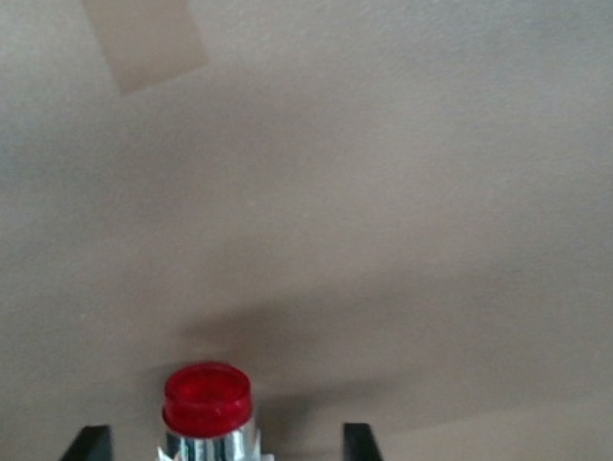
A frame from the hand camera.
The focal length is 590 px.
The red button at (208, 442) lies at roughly 14.4 cm from the camera.
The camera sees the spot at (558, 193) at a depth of 15.7 cm.
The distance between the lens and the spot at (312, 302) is 16.2 cm.
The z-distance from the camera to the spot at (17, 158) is 14.3 cm.
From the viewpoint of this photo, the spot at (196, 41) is 13.8 cm away.
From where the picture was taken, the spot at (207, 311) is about 16.0 cm away.
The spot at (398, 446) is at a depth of 17.9 cm.
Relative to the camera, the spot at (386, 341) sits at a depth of 16.7 cm.
